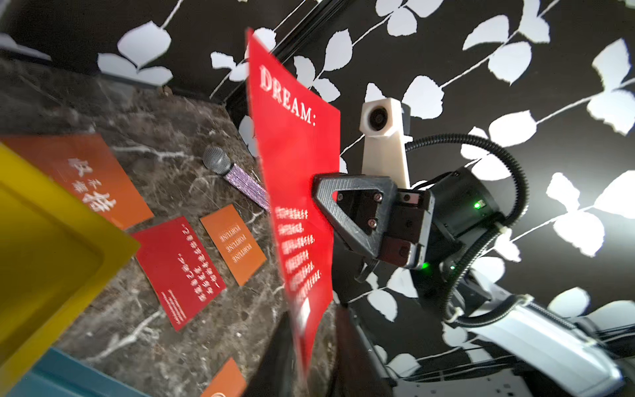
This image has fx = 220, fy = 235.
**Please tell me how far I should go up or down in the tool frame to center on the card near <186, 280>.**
Move 18.1cm down.

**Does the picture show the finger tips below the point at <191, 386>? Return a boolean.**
False.

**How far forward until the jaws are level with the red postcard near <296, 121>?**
6.8cm along the approach axis.

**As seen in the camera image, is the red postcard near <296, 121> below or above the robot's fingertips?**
The red postcard near <296, 121> appears above the robot's fingertips in the camera image.

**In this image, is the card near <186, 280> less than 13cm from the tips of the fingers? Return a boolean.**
false

